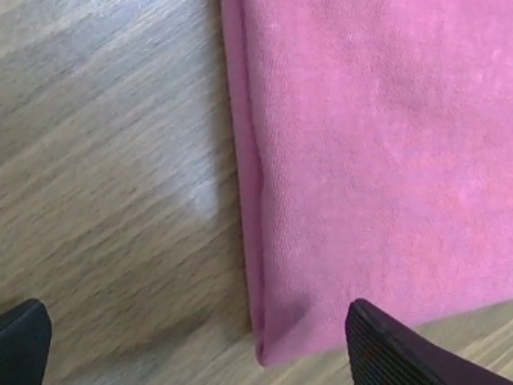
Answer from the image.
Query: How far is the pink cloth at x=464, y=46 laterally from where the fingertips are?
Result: 74 mm right
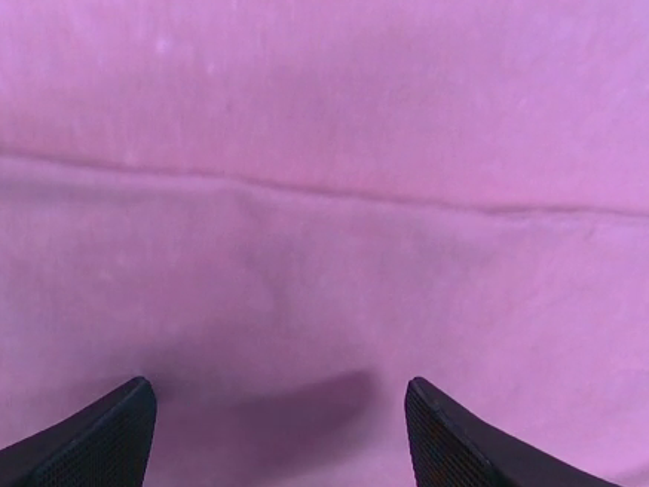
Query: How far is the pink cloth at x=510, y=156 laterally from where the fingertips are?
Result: 66 mm right
